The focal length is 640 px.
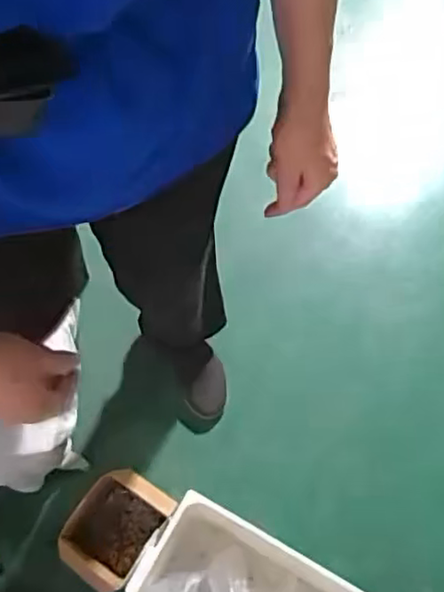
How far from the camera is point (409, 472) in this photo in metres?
1.207

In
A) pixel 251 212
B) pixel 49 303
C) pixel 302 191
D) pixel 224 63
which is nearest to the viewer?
pixel 224 63

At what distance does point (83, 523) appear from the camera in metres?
1.069

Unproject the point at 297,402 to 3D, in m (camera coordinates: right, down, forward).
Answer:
(0.147, 0.205, 1.227)

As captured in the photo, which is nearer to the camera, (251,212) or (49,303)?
(49,303)

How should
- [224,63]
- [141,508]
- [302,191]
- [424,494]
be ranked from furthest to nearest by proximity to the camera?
[424,494] > [141,508] > [302,191] > [224,63]

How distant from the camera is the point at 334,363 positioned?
1.266 metres

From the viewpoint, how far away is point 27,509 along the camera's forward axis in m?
1.144

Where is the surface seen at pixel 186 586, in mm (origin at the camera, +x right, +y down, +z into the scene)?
(-59, 473, 1034)

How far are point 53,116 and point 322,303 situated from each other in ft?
3.336

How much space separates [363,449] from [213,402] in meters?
0.306

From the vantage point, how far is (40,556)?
43.65 inches

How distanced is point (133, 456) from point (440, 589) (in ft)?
1.953

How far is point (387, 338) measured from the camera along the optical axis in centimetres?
129.6

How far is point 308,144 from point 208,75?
130mm

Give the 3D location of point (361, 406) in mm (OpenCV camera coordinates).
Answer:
(273, 216, 1243)

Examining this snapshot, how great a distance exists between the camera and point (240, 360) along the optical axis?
4.032 feet

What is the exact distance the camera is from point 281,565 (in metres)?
1.075

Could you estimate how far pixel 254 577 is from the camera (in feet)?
3.543

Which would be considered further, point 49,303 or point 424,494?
point 424,494

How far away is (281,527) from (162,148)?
87.0 centimetres

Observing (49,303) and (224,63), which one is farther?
(49,303)

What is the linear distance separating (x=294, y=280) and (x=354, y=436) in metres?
0.331
